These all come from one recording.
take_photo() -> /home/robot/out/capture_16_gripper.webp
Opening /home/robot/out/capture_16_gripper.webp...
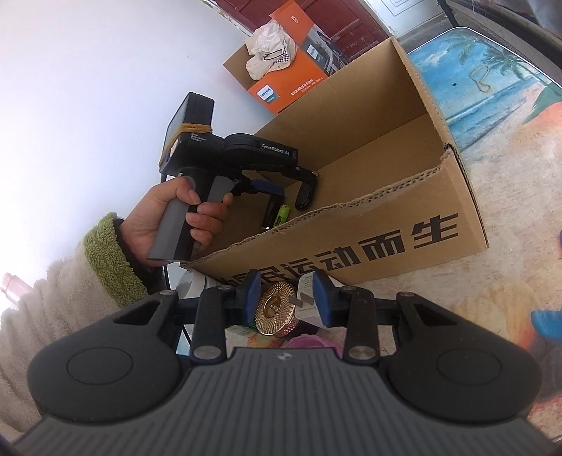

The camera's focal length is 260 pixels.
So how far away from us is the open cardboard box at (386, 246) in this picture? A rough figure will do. ~17 cm.
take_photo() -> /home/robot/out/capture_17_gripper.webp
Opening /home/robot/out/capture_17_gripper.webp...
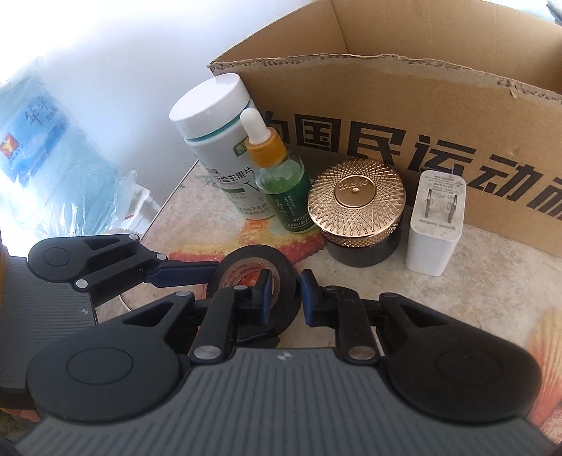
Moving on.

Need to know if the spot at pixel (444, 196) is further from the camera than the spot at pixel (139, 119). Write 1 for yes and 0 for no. 0
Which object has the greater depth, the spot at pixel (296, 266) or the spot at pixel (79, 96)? The spot at pixel (79, 96).
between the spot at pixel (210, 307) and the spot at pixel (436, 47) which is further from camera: The spot at pixel (436, 47).
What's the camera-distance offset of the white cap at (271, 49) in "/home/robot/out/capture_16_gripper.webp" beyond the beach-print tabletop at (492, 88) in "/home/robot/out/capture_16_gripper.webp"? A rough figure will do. ~97 cm.
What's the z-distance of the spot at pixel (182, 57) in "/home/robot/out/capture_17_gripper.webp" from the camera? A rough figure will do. ~71 cm.
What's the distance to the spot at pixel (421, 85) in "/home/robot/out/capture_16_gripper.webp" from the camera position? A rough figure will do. ~14 cm.
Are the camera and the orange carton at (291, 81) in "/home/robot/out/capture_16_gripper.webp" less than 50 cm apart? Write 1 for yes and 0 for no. 0
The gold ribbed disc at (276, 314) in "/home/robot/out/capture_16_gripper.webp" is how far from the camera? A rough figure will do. ~23 cm.
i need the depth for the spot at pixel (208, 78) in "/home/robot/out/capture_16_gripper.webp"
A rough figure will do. ~130 cm.
